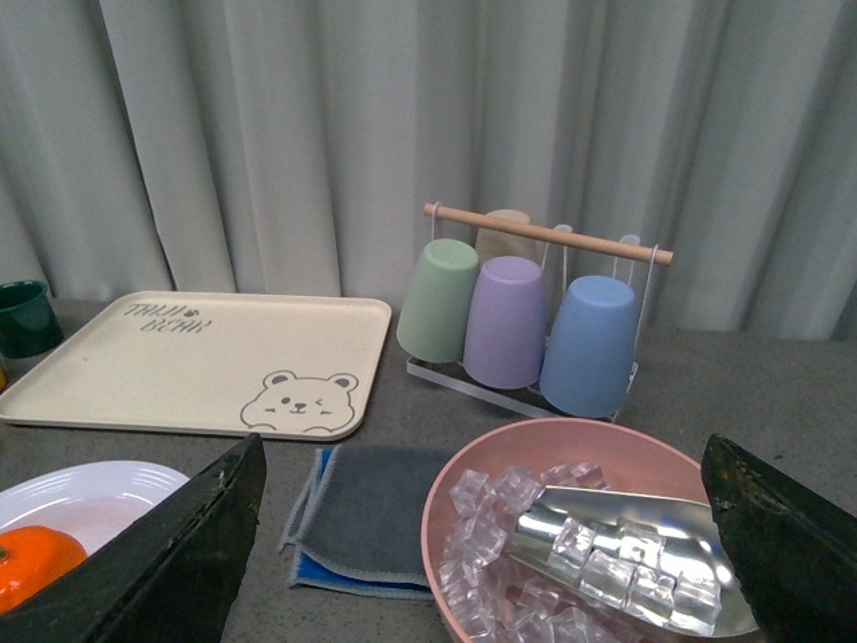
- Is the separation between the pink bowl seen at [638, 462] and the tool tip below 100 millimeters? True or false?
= False
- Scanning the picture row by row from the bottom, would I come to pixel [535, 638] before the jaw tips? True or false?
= True
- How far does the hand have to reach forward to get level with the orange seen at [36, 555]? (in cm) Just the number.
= 14
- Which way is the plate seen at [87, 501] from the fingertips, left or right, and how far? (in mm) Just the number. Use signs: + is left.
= +281
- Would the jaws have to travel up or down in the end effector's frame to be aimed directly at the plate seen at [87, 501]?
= down
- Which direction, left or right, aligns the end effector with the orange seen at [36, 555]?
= left
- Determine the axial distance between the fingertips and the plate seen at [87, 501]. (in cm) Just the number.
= 22
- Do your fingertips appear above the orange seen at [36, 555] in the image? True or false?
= True
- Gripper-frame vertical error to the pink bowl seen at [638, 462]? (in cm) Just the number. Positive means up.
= -20
